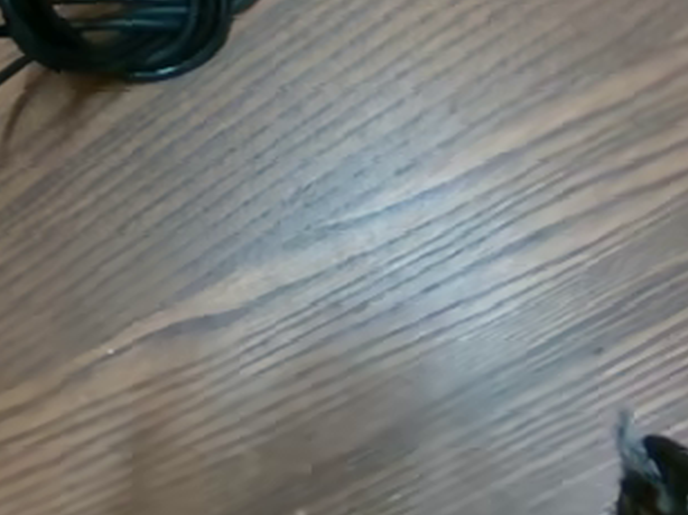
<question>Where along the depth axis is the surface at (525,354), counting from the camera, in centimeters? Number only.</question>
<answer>25.9</answer>
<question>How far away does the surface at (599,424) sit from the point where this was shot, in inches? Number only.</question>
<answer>10.1</answer>
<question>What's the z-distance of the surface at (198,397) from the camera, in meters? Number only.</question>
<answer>0.260</answer>
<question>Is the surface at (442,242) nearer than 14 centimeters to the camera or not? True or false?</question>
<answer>False</answer>
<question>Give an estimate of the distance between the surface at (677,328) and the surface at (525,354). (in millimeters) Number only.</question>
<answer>52</answer>
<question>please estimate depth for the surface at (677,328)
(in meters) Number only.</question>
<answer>0.260</answer>
